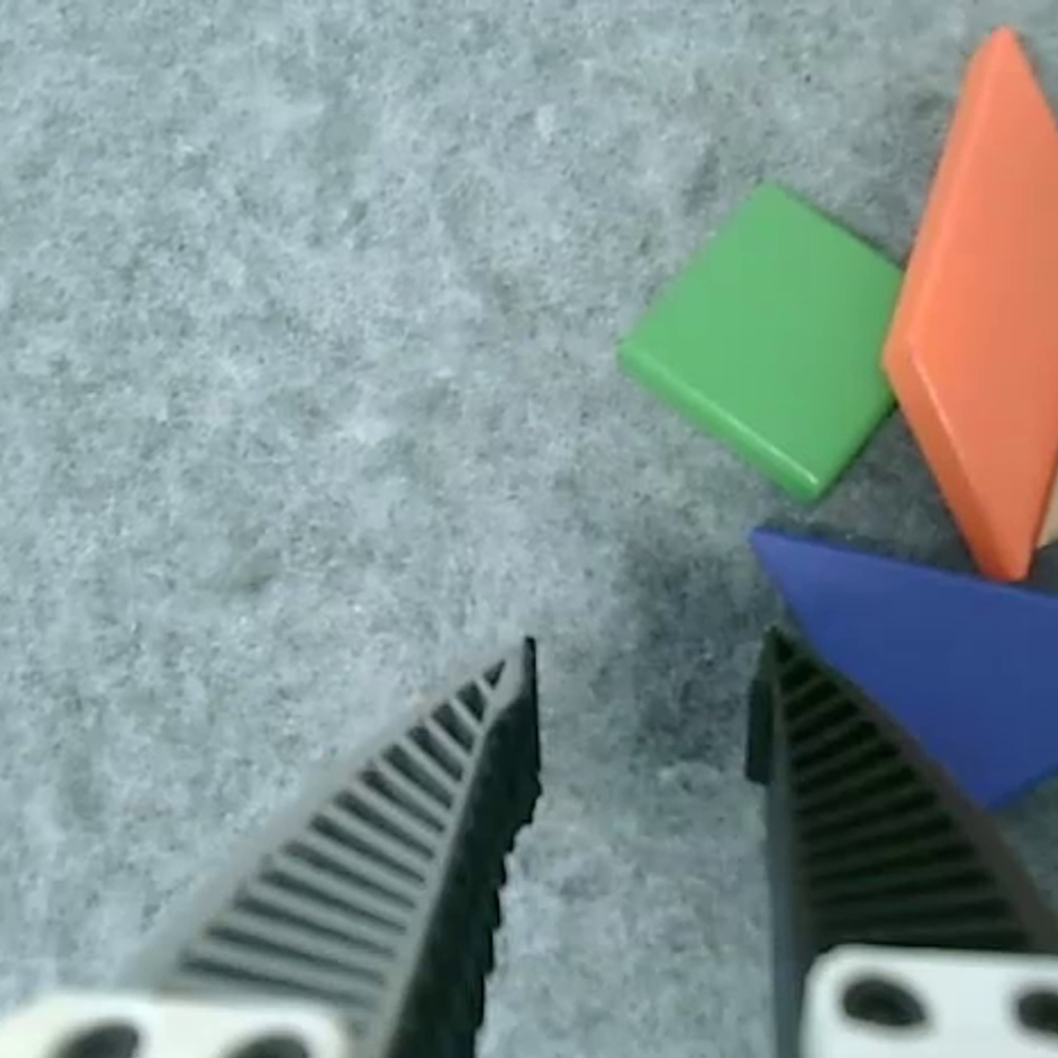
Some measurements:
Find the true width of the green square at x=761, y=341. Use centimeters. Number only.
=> 3.2
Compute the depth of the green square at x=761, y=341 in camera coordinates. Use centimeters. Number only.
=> 13.3
